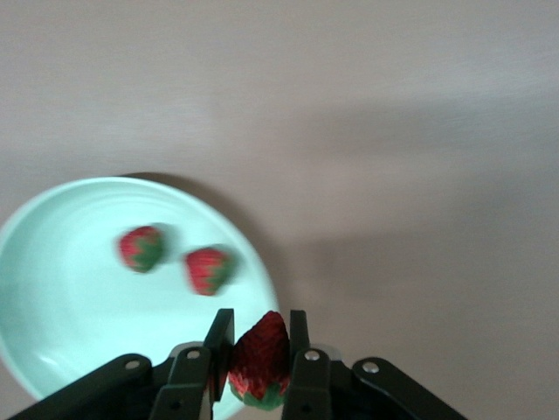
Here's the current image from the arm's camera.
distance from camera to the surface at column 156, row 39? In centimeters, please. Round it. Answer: 21cm, roughly.
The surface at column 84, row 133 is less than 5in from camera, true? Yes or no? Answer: no
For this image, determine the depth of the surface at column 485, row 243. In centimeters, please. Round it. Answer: It's roughly 24cm from the lens.
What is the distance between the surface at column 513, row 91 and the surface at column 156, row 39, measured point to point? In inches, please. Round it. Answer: They're about 9in apart.
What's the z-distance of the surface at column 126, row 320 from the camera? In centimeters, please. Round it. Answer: Around 26cm.
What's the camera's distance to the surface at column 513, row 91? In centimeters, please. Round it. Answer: Approximately 21cm.
